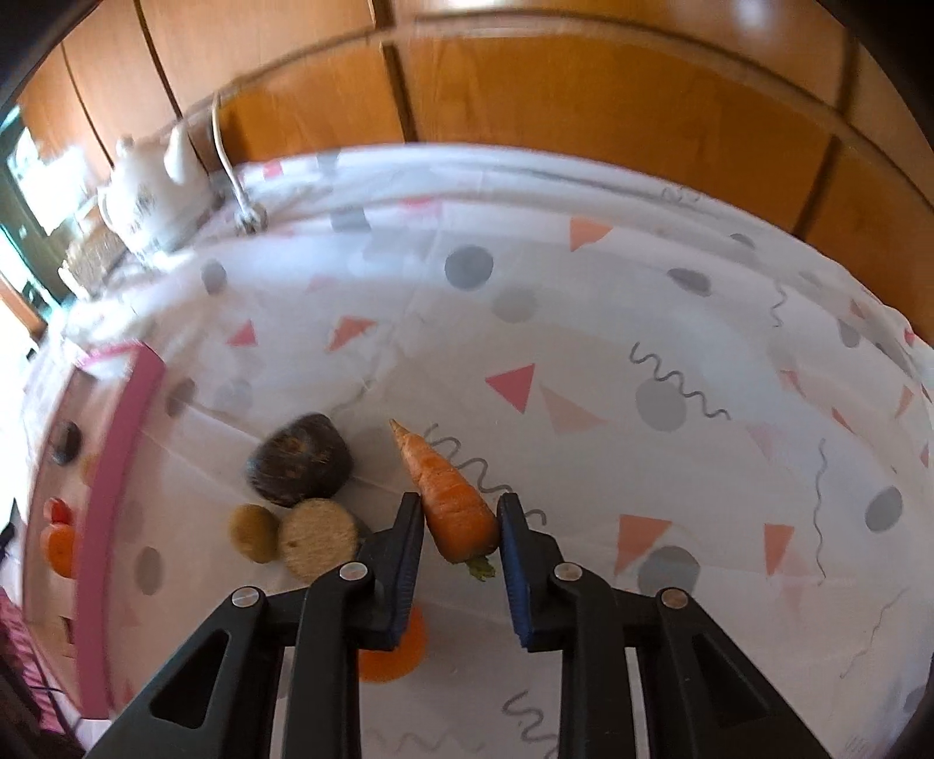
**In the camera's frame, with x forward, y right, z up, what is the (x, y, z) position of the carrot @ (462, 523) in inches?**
(4.1, 0.0, -1.4)

